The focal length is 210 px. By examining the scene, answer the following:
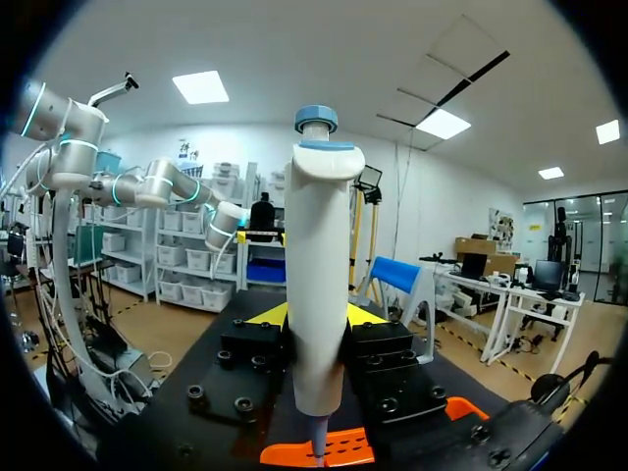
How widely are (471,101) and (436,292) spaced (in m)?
2.773

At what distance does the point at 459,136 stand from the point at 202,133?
383.5cm

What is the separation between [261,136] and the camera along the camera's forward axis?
2.669 m

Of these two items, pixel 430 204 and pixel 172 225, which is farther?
pixel 430 204

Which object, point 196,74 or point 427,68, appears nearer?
point 427,68

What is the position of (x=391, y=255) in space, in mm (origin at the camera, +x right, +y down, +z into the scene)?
(1061, 377, 2893)

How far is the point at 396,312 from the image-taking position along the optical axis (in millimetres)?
2710

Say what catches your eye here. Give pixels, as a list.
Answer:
- white pipette (316, 285)

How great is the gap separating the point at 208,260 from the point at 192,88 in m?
2.041

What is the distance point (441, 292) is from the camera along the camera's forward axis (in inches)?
109.18

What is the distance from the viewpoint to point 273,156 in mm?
2690

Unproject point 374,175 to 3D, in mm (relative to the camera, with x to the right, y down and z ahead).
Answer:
(599, -587, 2117)

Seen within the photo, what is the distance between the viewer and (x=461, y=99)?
1.510 metres

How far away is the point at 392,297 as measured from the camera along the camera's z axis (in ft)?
9.433

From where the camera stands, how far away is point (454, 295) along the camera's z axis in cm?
255.1

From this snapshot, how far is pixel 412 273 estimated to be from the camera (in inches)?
18.09

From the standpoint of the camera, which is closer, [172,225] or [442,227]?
[172,225]

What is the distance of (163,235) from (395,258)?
3.439 m
